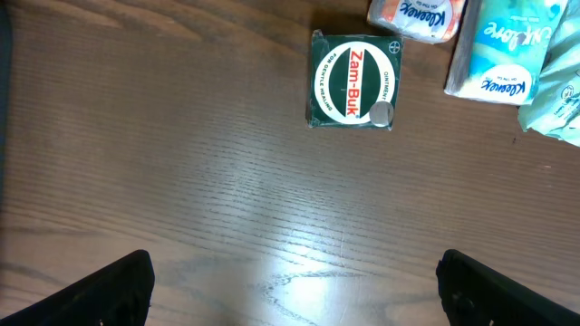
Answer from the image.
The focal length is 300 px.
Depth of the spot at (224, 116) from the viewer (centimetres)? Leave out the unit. 23.4
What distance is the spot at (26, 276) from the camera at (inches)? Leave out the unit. 11.2
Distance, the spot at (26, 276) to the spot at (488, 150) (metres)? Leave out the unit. 0.437
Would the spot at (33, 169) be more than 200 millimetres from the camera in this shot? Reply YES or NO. YES
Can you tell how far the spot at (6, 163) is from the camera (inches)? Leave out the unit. 9.9
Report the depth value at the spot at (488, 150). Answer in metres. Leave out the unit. 0.236
